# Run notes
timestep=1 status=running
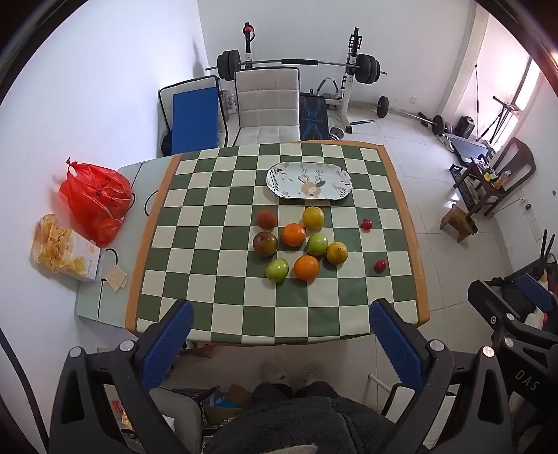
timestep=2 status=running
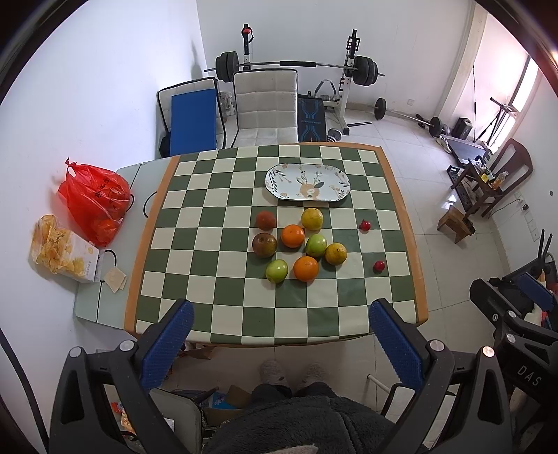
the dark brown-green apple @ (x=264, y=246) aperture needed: 6.5 cm.
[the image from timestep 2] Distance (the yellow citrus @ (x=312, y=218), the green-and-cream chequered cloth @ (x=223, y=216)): 26.7 cm.
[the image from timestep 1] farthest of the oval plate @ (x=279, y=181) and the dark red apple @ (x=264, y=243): The oval plate.
